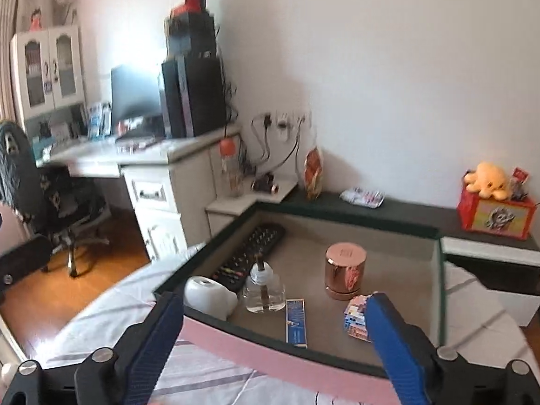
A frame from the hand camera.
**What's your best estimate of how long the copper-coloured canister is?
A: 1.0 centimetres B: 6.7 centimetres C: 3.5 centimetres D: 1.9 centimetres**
B

